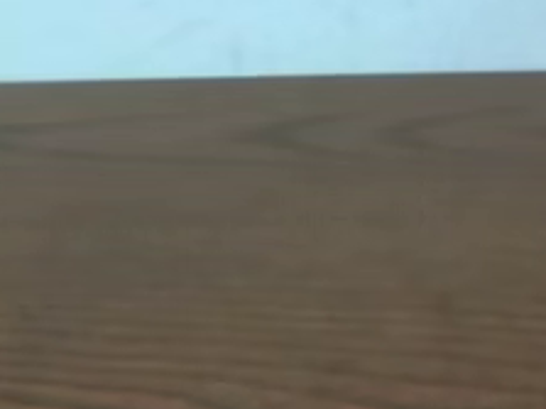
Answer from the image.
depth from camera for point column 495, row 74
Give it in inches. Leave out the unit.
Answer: 23.9
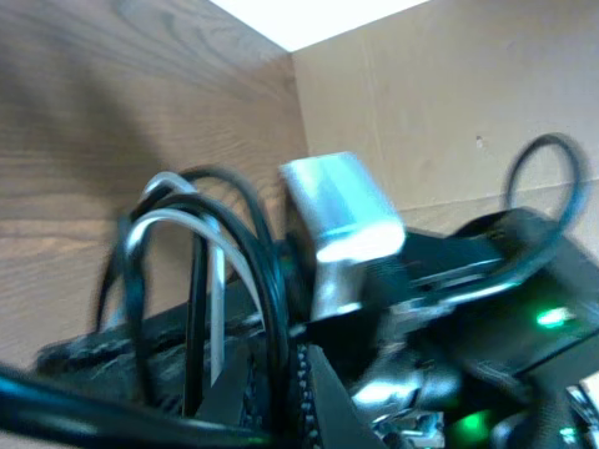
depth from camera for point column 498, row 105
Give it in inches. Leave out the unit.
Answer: 31.5
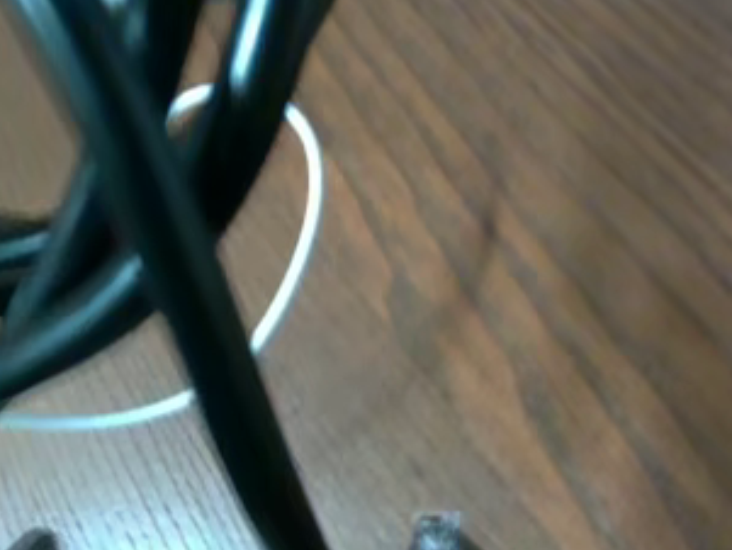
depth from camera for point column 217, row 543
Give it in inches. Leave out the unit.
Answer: 8.4
